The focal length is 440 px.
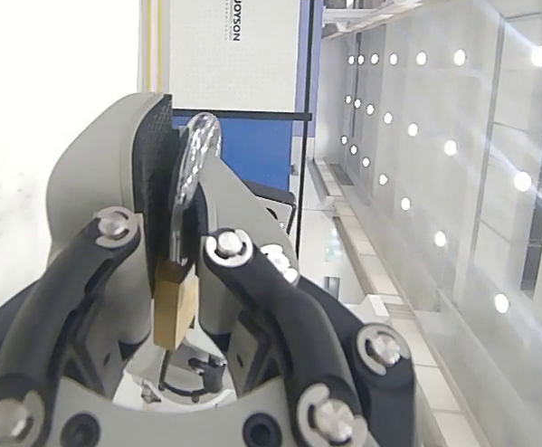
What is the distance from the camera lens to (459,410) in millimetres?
6546

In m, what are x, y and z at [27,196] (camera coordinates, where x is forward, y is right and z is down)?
(0.346, -0.209, -0.019)

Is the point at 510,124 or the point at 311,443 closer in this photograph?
the point at 311,443

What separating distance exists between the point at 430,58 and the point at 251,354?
292.79 inches

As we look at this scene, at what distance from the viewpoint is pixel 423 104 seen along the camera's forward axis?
22.789ft

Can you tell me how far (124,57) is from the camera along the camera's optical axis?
0.545m

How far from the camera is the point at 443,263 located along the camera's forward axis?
6.957 meters

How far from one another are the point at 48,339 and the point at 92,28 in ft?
1.484

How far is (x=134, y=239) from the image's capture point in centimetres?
8.9

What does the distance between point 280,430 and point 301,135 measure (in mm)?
3198

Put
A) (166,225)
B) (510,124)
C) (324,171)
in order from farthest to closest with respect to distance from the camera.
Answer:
(324,171) → (510,124) → (166,225)

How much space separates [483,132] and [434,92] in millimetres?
1138

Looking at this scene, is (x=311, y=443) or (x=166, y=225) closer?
(x=311, y=443)

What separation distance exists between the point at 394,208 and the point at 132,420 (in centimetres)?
807.1

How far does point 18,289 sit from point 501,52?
20.602 ft

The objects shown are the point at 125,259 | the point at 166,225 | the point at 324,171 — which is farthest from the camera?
the point at 324,171

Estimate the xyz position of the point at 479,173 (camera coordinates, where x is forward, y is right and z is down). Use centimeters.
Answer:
(608.4, 265.6, -66.9)

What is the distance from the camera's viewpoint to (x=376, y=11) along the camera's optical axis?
6884mm

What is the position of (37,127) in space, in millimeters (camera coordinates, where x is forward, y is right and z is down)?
(340, -201, -80)

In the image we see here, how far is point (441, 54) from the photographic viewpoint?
6453 mm

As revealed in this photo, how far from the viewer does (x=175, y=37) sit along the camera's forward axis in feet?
9.422

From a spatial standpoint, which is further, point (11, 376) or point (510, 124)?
point (510, 124)

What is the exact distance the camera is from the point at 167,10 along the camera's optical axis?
279.4cm
